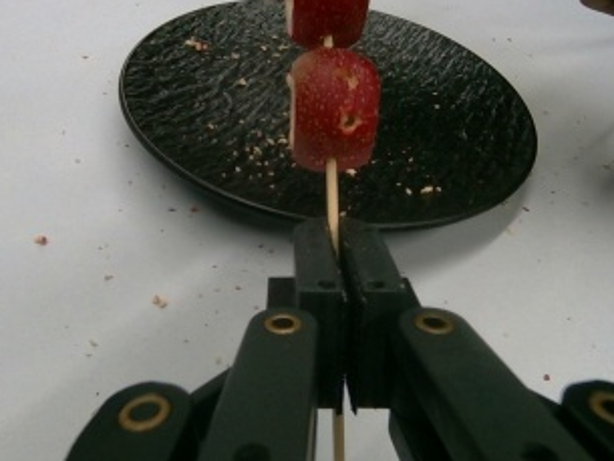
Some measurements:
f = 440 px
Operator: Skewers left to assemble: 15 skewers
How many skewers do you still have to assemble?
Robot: I still have 15 skewers to assemble.
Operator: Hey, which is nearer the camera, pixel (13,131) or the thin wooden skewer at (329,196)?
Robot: The thin wooden skewer at (329,196)
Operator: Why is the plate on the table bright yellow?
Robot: The plate isn't yellow; it's black.
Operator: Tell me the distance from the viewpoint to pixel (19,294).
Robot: Approx. 14.6 cm
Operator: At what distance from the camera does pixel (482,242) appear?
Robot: Approx. 19.4 cm
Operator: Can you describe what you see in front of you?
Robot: My gripper is holding a thin wooden stick with red-skinned pieces of what looks like fruit on it, in front of a dark, textured round plate on a white surface scattered with crumbs.
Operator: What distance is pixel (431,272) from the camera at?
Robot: Approx. 17.8 cm
